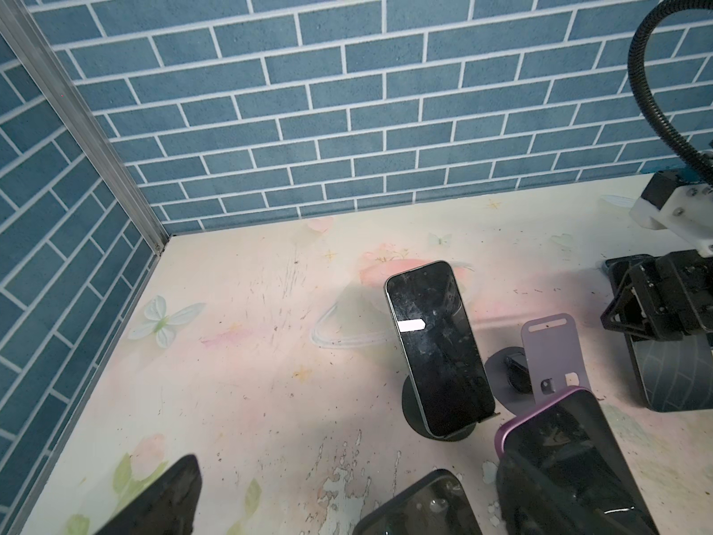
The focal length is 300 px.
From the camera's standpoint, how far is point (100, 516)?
0.29 meters

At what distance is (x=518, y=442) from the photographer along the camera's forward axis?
17.5 cm

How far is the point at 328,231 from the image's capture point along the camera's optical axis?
23.32 inches

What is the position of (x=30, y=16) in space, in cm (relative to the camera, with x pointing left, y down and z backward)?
(45.3, -32.6, -43.1)

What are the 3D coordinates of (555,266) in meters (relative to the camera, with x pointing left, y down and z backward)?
(-0.308, 0.002, -0.477)

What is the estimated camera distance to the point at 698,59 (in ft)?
1.80

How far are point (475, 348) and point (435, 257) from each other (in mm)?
243

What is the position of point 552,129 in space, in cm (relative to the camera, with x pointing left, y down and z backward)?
(-36.8, -23.9, -59.9)

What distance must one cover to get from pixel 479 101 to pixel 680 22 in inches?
11.69

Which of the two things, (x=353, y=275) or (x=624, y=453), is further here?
(x=353, y=275)

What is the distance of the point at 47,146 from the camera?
17.77 inches

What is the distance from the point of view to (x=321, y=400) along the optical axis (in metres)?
0.36

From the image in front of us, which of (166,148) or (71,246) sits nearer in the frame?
(71,246)

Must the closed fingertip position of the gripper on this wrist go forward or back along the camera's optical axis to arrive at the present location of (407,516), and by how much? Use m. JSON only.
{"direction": "forward", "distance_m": 0.073}

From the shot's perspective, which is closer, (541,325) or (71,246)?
(541,325)

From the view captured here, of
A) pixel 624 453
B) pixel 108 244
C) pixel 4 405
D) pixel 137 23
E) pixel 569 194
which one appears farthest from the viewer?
pixel 569 194

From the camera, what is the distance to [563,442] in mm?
179

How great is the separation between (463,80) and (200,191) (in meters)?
0.53

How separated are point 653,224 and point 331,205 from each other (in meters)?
0.50

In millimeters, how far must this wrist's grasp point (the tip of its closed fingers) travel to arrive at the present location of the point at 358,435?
263

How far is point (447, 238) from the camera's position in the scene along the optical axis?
547mm

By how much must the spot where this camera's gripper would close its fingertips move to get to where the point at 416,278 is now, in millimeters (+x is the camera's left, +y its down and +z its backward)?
(-62, -46, -204)

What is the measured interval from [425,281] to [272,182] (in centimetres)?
43.9

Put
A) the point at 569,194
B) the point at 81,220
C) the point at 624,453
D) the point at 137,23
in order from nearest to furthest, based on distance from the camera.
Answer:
the point at 624,453, the point at 137,23, the point at 81,220, the point at 569,194

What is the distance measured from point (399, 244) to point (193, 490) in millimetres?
493

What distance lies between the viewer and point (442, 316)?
290 mm

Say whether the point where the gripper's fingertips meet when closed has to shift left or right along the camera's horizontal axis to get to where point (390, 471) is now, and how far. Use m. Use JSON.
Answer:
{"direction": "right", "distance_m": 0.039}
